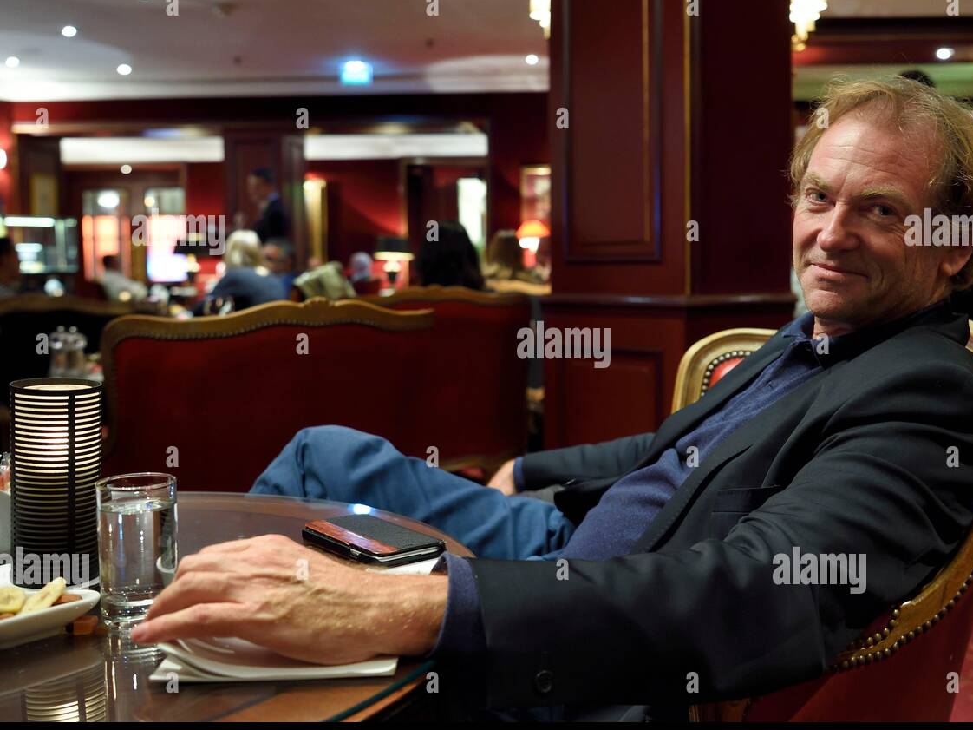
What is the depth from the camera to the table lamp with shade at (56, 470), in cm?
101.8
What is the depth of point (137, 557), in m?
0.97
